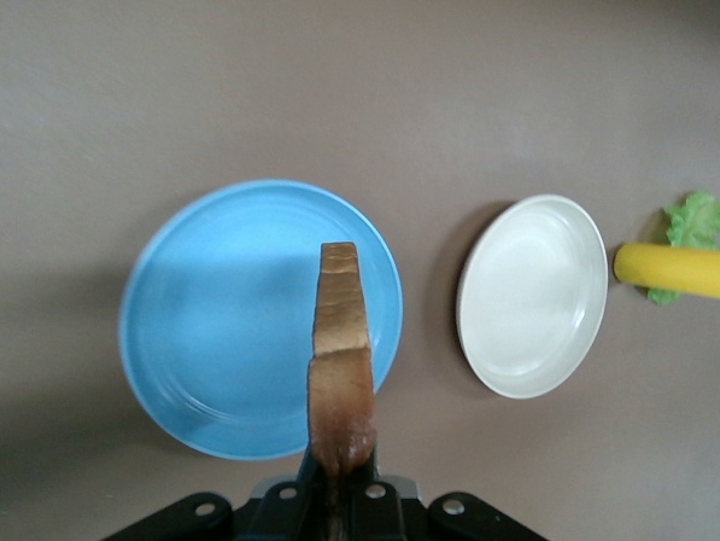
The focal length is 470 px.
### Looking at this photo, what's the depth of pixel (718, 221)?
0.597 m

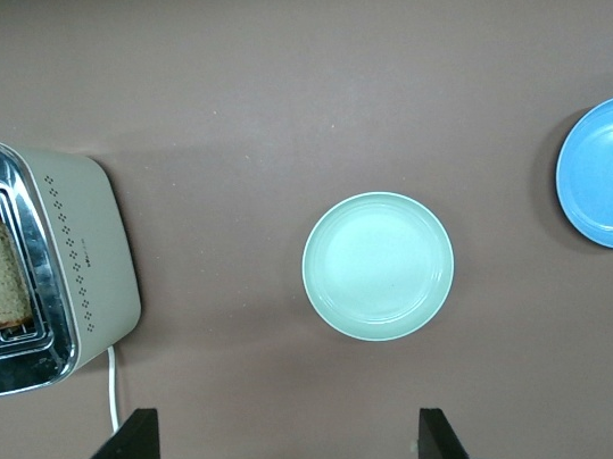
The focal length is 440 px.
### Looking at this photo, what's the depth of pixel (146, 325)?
0.617 m

